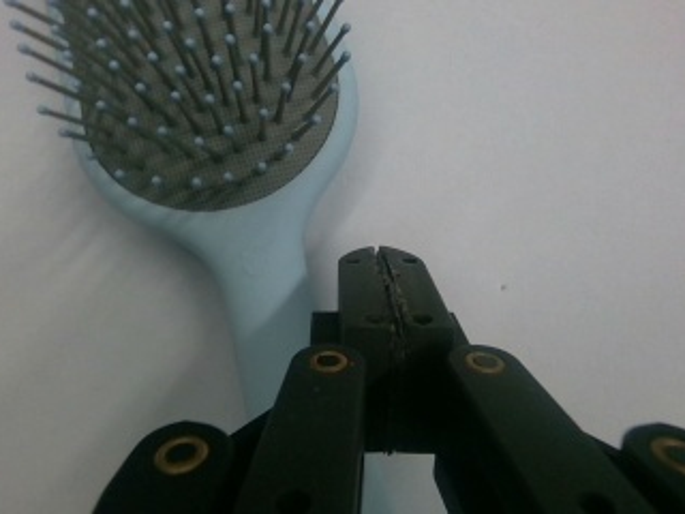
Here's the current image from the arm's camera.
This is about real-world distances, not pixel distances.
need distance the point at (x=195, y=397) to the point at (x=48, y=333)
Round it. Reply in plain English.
The distance separating the point at (x=195, y=397) and the point at (x=48, y=333) is roughly 4 centimetres.

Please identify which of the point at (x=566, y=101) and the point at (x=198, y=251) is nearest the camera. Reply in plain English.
In the comparison between the point at (x=566, y=101) and the point at (x=198, y=251), the closer to the camera is the point at (x=198, y=251).

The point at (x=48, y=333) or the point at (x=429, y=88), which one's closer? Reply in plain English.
Comparing the point at (x=429, y=88) and the point at (x=48, y=333), the smaller distance from the camera belongs to the point at (x=48, y=333).

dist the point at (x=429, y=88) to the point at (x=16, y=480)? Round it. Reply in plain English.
Measured in 3D, the distance from the point at (x=429, y=88) to the point at (x=16, y=480) is 15 centimetres.

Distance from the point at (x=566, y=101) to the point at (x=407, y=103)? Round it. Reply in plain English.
Measured point to point, the point at (x=407, y=103) and the point at (x=566, y=101) are 5 centimetres apart.

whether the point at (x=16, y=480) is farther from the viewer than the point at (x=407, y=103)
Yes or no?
no

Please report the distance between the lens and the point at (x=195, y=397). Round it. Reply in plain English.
The depth of the point at (x=195, y=397) is 12 centimetres.

